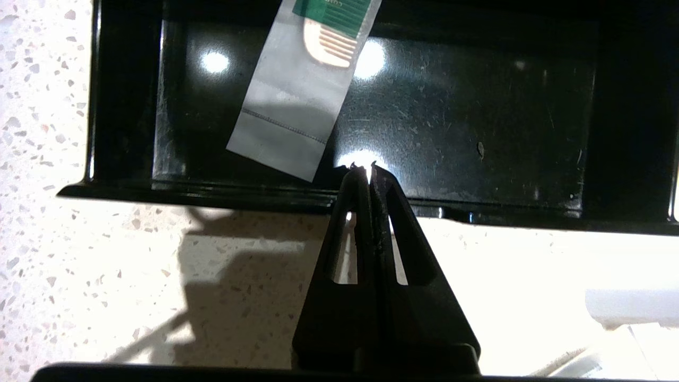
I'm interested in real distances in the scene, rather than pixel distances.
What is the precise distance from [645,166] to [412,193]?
0.09 meters

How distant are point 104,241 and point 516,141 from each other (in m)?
0.20

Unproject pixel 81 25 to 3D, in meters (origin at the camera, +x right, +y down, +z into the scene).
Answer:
(-0.116, -0.077, 0.155)

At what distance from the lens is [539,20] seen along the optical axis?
0.16 meters

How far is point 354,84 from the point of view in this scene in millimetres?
161

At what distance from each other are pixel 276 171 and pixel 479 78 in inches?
4.14

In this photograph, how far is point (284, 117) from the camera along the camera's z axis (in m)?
0.16

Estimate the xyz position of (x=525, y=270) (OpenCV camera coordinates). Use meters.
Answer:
(0.093, 0.037, 0.172)

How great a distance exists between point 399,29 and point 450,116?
0.05 metres

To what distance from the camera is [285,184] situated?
16.2 cm

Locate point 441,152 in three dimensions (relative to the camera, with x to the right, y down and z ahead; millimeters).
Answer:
(48, -21, 164)

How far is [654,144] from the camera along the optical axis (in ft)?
0.44

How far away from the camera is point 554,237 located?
173mm

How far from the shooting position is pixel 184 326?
0.522 feet

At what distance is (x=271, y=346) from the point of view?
0.16m

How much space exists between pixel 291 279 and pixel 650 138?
161 mm

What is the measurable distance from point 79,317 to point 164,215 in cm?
5.9

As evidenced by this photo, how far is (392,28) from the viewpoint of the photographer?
0.16 m
